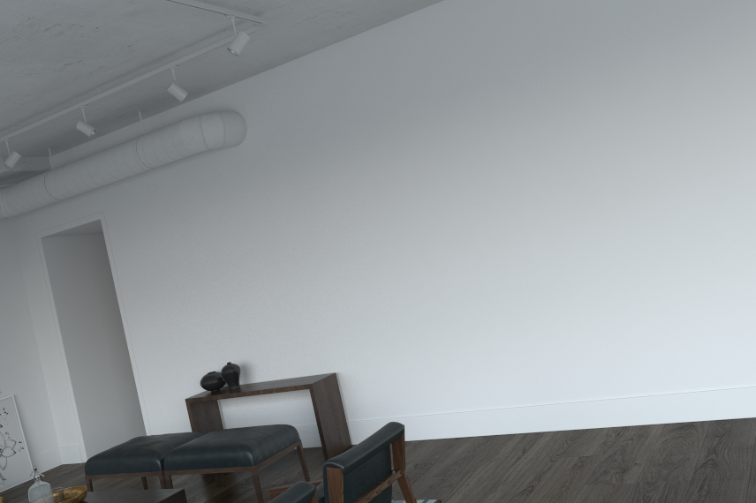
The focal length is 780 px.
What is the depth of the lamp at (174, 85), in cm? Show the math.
Endpoints: (170, 68), (186, 96)
Real size ≈ 23.1 cm
Size in pixels = √((186 − 170)² + (96 − 68)²) = 32 px
Depth = focal length × real size ÷ size in pixels = 780 × 23.1 ÷ 32 = 563.1 cm
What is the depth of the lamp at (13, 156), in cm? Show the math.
Endpoints: (8, 139), (7, 167)
Real size ≈ 24.2 cm
Size in pixels = √((8 − 7)² + (167 − 139)²) = 28 px
Depth = focal length × real size ÷ size in pixels = 780 × 24.2 ÷ 28 = 674.1 cm
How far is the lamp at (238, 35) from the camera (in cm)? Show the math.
Endpoints: (234, 16), (232, 54)
Real size ≈ 23.3 cm
Size in pixels = √((234 − 232)² + (54 − 16)²) = 38 px
Depth = focal length × real size ÷ size in pixels = 780 × 23.3 ÷ 38 = 478.3 cm
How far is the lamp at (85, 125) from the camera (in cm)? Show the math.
Endpoints: (80, 108), (95, 133)
Real size ≈ 22.9 cm
Size in pixels = √((95 − 80)² + (133 − 108)²) = 29 px
Depth = focal length × real size ÷ size in pixels = 780 × 22.9 ÷ 29 = 615.9 cm
